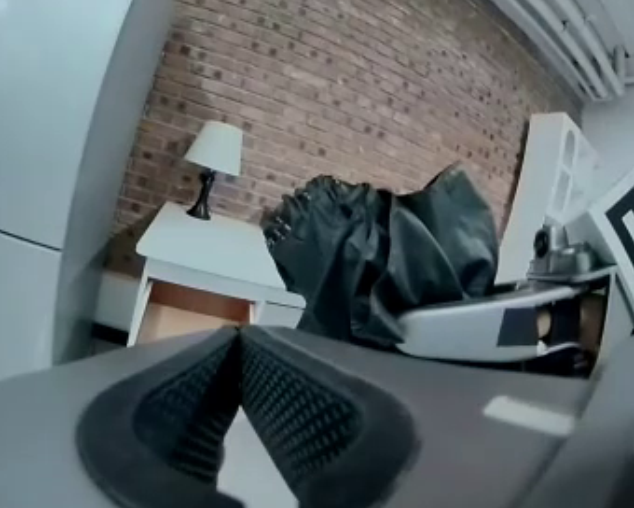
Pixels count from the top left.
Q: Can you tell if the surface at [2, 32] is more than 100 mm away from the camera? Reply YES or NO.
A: YES
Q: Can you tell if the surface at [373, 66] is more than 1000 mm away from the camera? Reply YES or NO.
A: YES
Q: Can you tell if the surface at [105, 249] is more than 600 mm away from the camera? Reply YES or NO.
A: YES
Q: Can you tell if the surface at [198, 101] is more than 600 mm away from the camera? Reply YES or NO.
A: YES
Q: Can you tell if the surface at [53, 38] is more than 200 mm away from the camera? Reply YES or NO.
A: YES
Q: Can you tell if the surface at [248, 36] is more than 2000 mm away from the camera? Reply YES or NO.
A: NO
